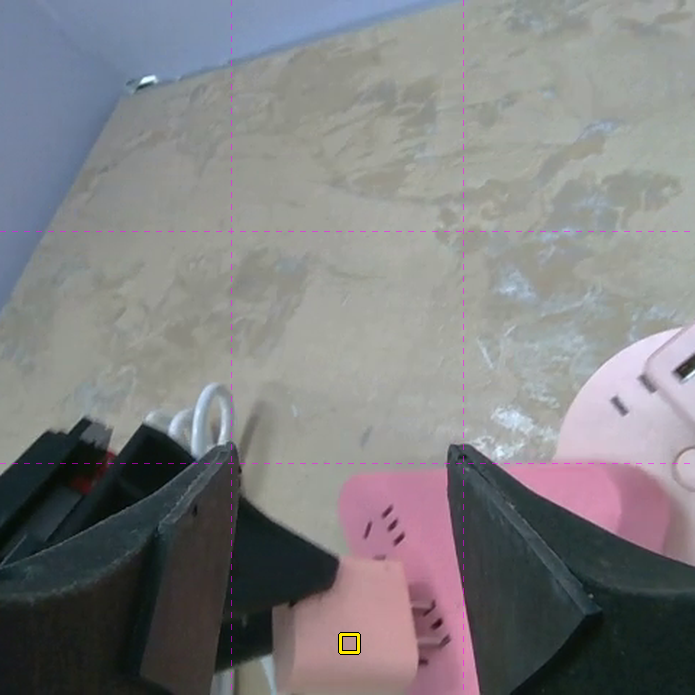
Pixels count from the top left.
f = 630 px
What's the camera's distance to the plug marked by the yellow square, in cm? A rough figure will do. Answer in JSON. {"estimate_cm": 20}
